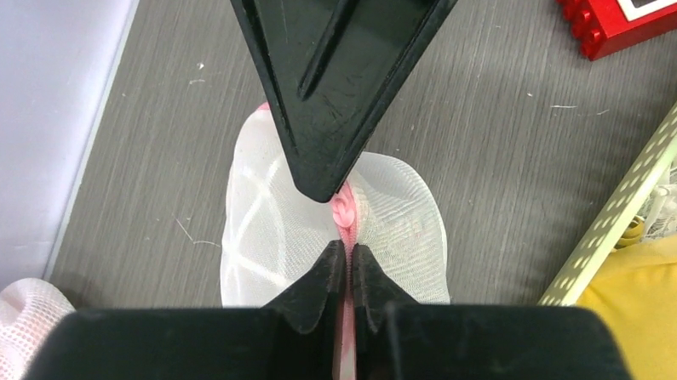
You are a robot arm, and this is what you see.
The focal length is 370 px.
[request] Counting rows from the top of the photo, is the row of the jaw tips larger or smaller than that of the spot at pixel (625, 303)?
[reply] smaller
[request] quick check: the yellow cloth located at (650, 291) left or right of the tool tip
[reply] right
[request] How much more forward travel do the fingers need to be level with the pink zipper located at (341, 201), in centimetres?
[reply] approximately 0.5 centimeters
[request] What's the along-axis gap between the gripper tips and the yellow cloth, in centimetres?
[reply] approximately 1.5 centimeters
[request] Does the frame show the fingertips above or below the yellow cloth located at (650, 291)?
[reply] above
